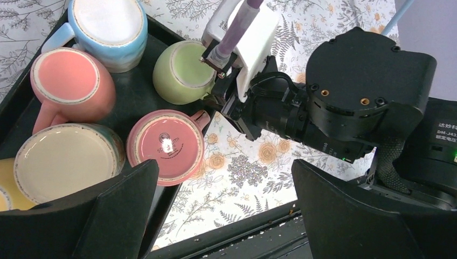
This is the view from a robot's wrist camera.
Q1. If a pan meant to centre the pink mug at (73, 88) went the wrong way, which edge of the view would the pink mug drift toward, left or right?
A1. Left.

Q2. If the image were mistakenly rotated a full 360 degrees, which side of centre would the black tray at (138, 101) land on, left or right?
A2. Left.

Q3. If this picture were projected onto a translucent screen, which side would the pink mug be on for someone watching from behind it: left or right?
A3. Right.

